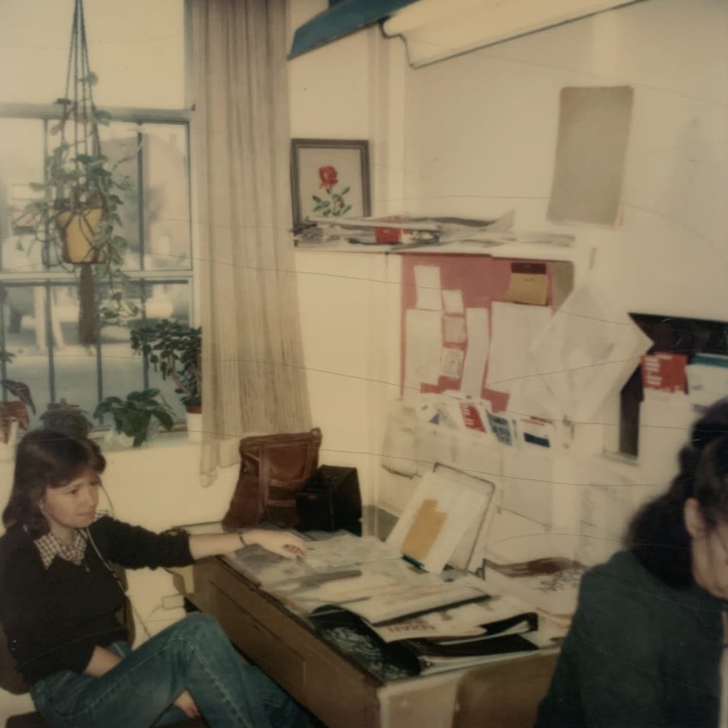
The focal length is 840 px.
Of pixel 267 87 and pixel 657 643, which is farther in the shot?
pixel 267 87

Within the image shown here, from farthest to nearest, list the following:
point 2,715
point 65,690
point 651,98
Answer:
point 2,715 > point 65,690 > point 651,98

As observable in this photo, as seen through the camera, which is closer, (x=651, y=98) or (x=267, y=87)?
(x=651, y=98)

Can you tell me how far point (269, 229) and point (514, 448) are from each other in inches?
32.2

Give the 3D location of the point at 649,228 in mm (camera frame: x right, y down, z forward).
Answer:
(500, -237, 1469)

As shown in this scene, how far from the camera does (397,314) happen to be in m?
2.13

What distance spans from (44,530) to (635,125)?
1.51 m

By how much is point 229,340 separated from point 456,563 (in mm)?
791

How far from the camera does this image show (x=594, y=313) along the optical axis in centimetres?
161

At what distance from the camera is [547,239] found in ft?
5.58

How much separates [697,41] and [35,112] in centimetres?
136

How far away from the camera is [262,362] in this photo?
7.02 feet

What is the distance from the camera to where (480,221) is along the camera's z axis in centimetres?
187

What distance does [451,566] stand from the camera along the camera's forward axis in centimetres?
202

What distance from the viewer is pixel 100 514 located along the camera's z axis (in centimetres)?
213

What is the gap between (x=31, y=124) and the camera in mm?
1851

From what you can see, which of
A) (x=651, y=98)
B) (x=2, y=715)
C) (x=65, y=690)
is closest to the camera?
(x=651, y=98)

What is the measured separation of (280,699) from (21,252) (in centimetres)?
125

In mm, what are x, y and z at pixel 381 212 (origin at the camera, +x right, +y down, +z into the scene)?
(43, -371, 2047)

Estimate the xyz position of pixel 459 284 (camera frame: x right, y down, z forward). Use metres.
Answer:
(0.23, -0.19, 1.99)

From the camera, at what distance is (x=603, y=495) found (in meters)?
1.63

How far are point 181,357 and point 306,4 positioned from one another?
3.03 ft
